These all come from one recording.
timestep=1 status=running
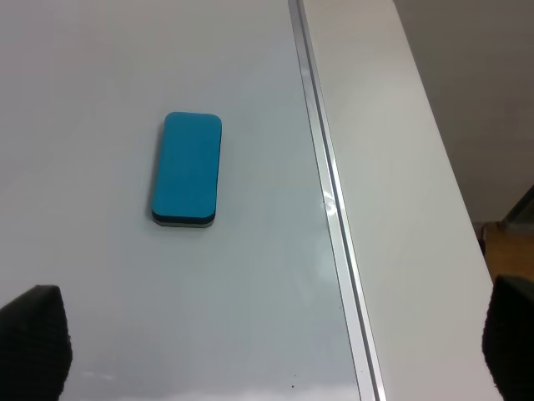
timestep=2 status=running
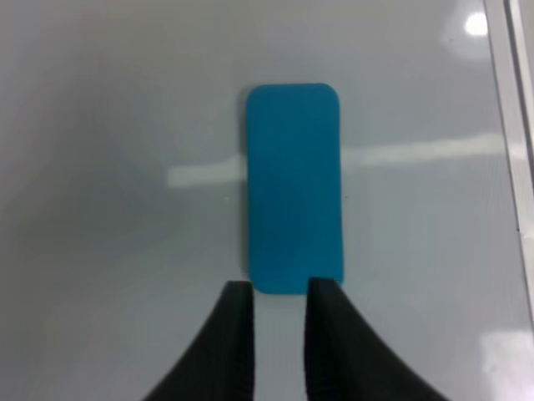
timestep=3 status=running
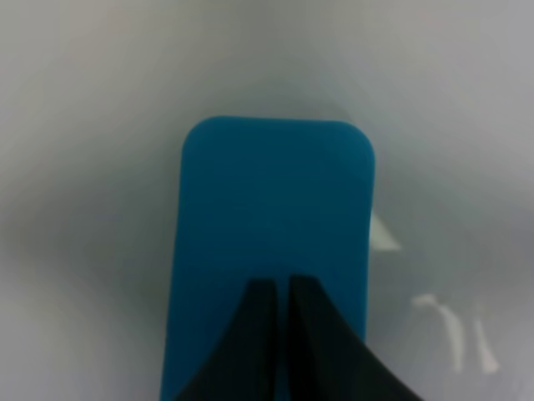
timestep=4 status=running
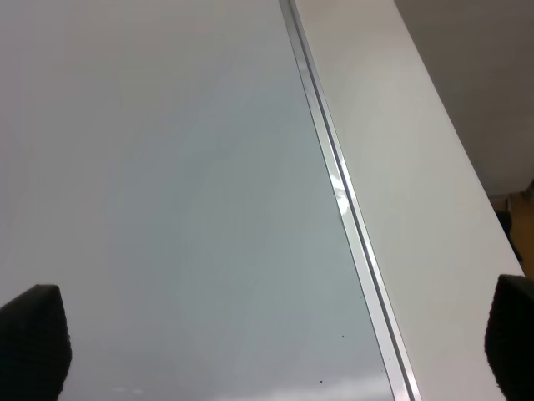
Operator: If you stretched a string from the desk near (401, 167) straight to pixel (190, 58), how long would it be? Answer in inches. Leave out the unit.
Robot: 10.5
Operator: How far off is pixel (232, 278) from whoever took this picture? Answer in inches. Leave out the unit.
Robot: 16.1
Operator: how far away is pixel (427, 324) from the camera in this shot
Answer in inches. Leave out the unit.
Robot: 15.2
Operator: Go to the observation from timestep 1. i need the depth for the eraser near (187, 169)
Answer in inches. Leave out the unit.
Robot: 17.3
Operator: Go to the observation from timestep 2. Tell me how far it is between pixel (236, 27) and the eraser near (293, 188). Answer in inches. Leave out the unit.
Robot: 4.4
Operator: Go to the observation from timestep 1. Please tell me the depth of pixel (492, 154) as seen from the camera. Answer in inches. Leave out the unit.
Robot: 46.3
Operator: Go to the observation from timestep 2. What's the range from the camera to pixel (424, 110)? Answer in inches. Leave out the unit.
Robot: 11.7
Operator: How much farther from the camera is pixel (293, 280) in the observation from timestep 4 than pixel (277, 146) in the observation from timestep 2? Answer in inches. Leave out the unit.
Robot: 5.0
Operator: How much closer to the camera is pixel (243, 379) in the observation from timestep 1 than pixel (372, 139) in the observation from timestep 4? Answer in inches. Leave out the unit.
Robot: 5.8
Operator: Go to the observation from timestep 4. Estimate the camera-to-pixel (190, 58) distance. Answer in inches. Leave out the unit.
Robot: 22.7
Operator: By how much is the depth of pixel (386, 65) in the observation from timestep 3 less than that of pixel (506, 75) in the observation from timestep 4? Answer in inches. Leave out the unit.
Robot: 33.9
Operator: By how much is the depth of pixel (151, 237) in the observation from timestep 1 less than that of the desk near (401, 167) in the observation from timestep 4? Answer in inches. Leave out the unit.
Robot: 2.5
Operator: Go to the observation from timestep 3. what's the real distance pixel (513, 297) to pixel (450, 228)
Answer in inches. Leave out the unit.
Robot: 1.0
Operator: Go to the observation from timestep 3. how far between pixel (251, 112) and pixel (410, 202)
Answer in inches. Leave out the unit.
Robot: 2.2
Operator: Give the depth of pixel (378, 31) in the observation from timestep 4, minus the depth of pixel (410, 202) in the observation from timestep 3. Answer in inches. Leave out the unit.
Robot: 18.4
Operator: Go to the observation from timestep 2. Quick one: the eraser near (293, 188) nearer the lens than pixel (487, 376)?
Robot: nope
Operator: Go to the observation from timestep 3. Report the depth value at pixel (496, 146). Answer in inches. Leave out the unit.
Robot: 6.1
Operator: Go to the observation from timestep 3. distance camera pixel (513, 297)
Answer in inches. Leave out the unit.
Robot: 5.9
